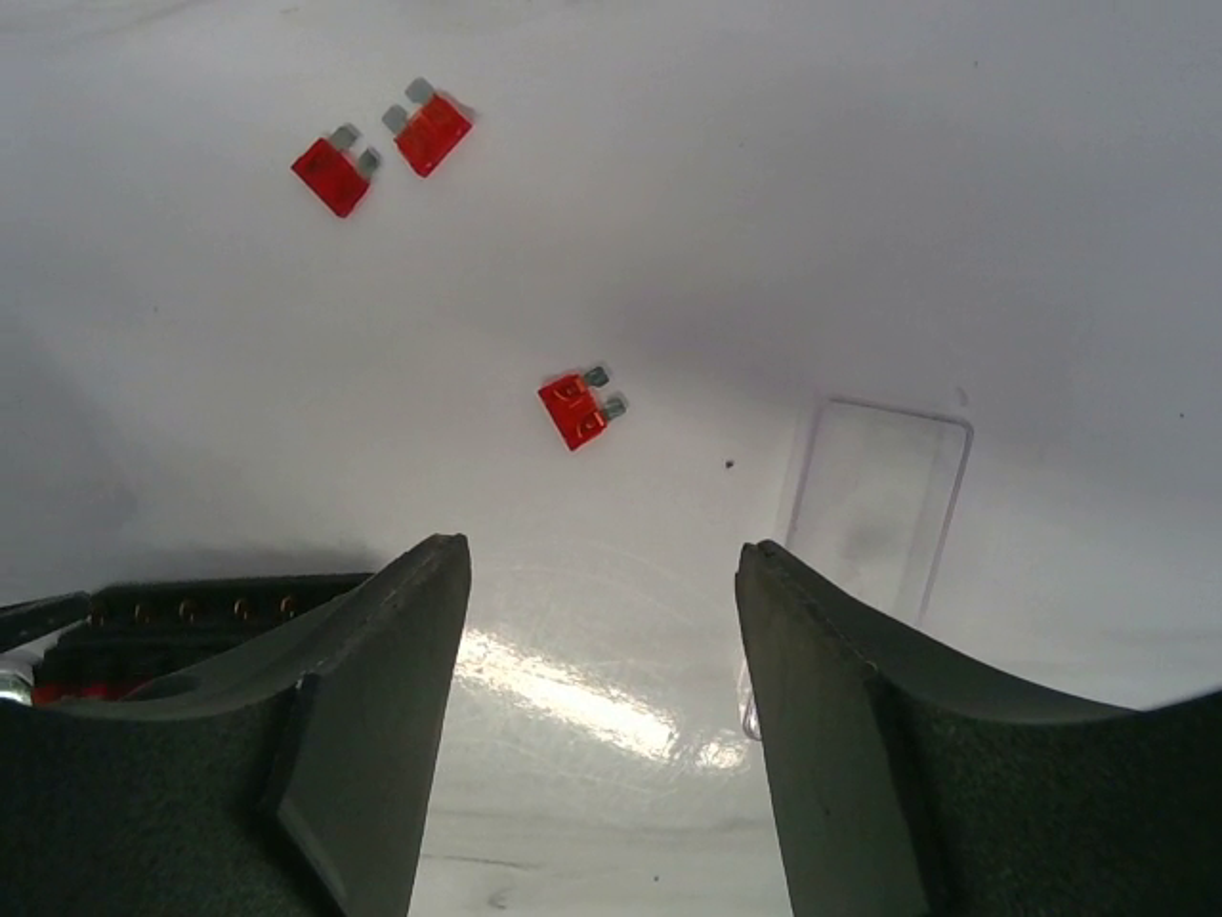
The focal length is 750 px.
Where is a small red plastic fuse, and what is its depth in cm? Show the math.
Position in the image: (569, 402)
Opposite edges: (566, 374), (601, 433)
Span in pixels = sqrt((601 - 566)**2 + (433 - 374)**2) = 69 px
Real span ~ 1.8 cm
Depth = focal length * real span / span in pixels = 750 * 1.8 / 69 = 19.6 cm
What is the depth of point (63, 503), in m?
0.231
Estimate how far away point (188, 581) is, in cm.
23.0
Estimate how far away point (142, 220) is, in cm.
21.0
